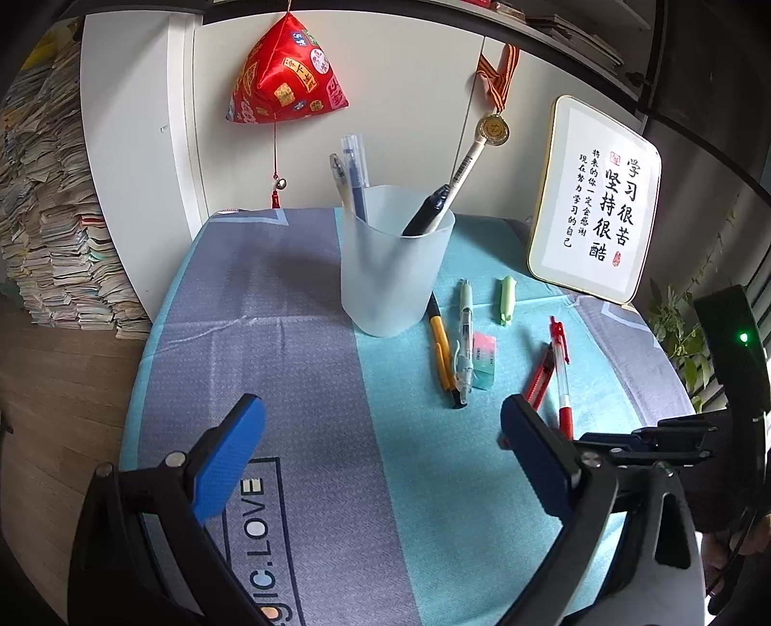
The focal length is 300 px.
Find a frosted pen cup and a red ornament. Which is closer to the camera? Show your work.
Frosted pen cup: pixel (389, 272), depth ≈ 18.7 cm
Red ornament: pixel (287, 79), depth ≈ 27.2 cm
Depths: 18.7 < 27.2
Answer: frosted pen cup
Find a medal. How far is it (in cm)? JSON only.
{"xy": [491, 127], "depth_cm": 47.4}
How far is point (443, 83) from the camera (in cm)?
41.1
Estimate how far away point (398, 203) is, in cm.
21.8
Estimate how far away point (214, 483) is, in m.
0.065
